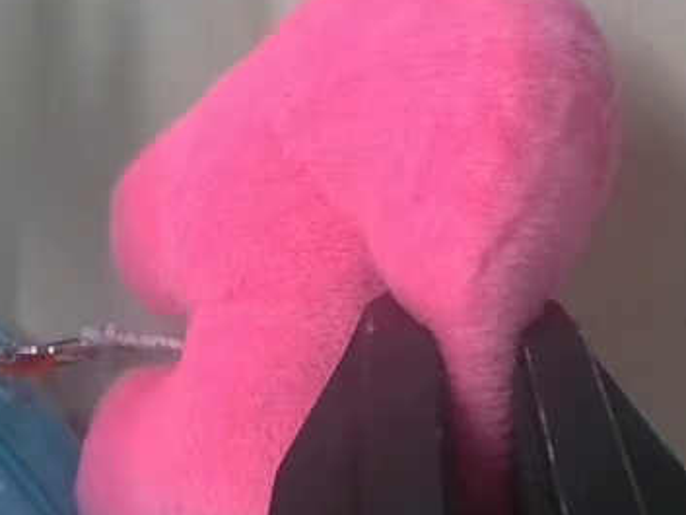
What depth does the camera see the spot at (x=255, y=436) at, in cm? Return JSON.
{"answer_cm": 9.5}
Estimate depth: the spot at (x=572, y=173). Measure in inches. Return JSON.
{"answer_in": 3.0}
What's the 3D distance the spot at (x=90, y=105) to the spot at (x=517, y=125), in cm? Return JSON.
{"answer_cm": 18.2}
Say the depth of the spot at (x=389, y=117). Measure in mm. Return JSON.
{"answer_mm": 92}
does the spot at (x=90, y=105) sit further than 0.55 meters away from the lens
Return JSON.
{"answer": false}
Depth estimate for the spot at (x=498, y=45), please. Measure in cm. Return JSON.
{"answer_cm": 8.3}
